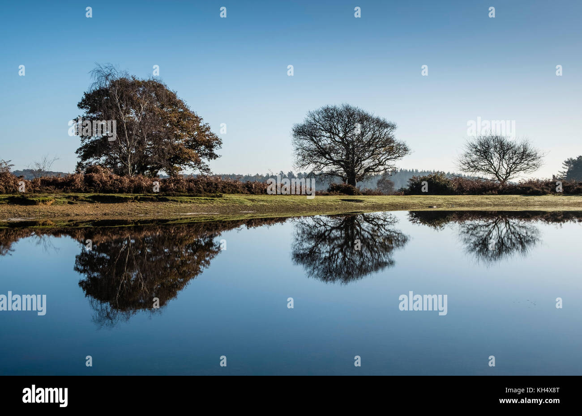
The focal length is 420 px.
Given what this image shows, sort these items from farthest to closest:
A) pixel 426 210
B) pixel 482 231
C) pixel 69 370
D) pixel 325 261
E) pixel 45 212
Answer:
pixel 426 210 → pixel 45 212 → pixel 482 231 → pixel 325 261 → pixel 69 370

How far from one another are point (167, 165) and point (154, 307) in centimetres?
2971

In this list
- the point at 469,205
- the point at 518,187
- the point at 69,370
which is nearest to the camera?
the point at 69,370

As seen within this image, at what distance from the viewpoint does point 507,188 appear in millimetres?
40750

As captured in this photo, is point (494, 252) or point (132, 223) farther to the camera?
point (132, 223)

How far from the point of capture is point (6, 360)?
3803mm

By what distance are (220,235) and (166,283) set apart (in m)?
6.30

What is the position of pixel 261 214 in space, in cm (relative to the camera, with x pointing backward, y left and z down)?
(-2297, 160, 33)

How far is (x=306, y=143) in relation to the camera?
138 feet

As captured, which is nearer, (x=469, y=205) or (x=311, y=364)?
(x=311, y=364)

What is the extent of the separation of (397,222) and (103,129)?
23.6m

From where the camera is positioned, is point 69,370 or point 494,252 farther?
point 494,252

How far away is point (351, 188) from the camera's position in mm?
36469

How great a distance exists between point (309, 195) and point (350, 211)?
7.22 m

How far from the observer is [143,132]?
29422 millimetres

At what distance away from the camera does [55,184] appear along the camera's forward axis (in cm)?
2320

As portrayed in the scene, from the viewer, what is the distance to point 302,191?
34.8 meters

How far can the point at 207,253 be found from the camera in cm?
940

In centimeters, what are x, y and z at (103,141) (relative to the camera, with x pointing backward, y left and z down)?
(-3048, 1358, -484)

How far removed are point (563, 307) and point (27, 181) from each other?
24702mm

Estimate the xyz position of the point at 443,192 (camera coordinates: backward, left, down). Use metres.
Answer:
(-39.94, -14.45, -1.51)

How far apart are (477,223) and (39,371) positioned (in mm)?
16272

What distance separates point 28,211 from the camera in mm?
18703
